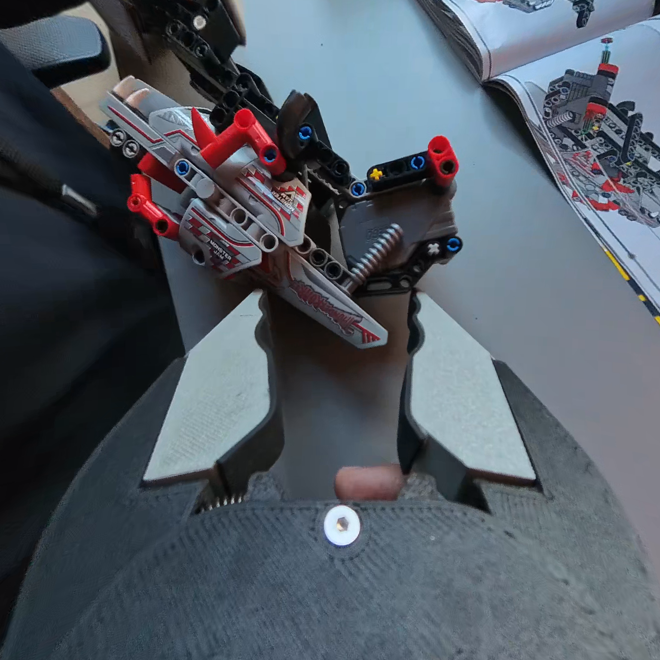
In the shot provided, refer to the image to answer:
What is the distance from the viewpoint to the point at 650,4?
0.603 feet

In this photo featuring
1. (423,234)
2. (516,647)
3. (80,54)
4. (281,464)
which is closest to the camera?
(516,647)

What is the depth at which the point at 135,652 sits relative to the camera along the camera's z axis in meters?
0.041

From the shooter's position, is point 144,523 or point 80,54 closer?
point 144,523

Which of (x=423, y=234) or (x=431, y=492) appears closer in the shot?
(x=431, y=492)

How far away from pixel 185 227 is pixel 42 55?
11.94 inches

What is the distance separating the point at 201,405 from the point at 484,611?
67 mm

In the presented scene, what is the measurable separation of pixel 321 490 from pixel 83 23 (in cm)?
44.7

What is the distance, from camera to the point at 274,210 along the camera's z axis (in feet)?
0.381

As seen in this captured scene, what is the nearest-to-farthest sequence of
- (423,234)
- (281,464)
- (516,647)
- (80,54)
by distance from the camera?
(516,647), (423,234), (281,464), (80,54)

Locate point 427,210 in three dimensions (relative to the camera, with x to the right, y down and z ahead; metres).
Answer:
(0.040, -0.049, 0.118)

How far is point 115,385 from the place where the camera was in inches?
6.56

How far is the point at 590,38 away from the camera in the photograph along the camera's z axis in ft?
0.616

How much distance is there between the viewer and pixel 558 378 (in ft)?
0.472

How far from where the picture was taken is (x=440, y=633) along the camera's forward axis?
4.0cm

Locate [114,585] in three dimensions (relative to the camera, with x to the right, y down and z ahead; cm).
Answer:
(-3.1, 3.6, 4.6)

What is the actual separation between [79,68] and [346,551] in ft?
1.374

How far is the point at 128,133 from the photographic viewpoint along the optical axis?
0.123 meters

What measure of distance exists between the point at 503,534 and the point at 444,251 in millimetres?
98

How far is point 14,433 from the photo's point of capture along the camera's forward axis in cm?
13.4

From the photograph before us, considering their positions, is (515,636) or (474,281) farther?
(474,281)

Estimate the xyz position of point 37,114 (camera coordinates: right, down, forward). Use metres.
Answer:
(-0.164, -0.122, 0.171)

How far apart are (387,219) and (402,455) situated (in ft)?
0.291
